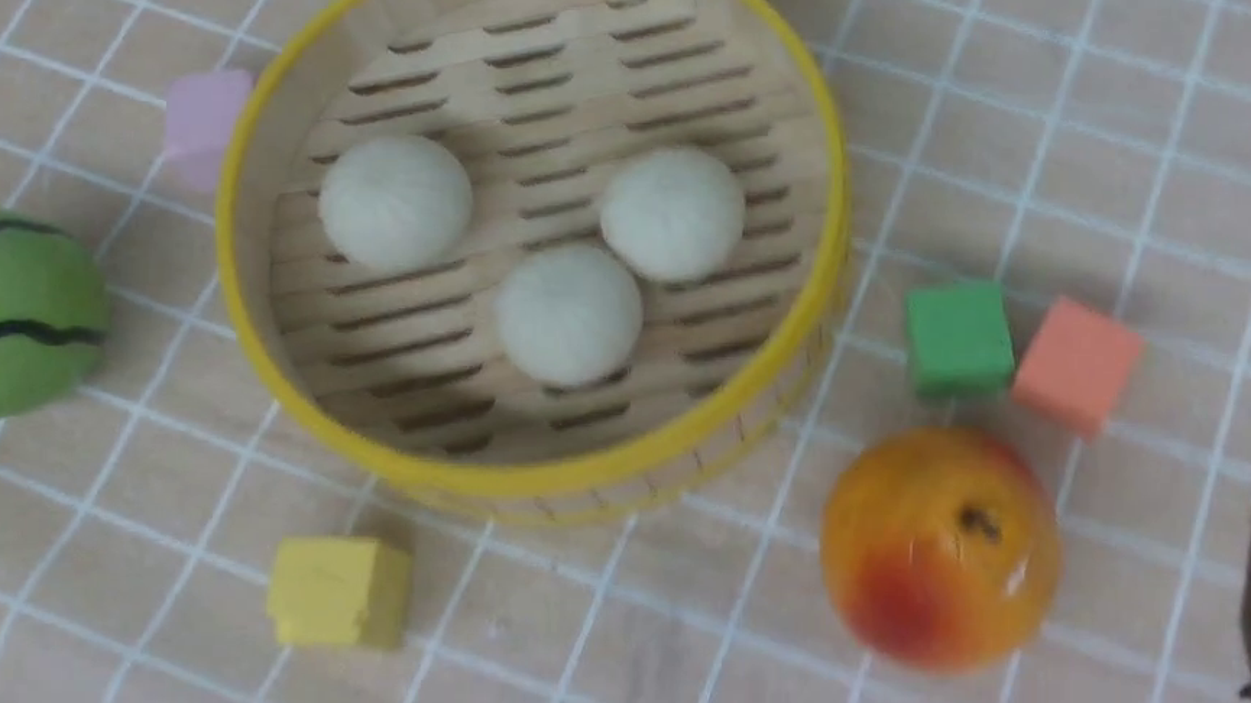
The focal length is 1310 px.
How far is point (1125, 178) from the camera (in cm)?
53.2
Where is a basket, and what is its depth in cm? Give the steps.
Pixel: (531, 476)
Opposite edges: (216, 207), (848, 241)
Size in pixels = sqrt((848 - 216)**2 + (241 - 207)**2) = 633 px
Actual size ~ 22.5 cm
Depth = focal length * actual size / size in pixels = 1310 * 22.5 / 633 = 46.6 cm
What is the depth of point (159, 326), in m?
0.525
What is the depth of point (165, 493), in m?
0.499
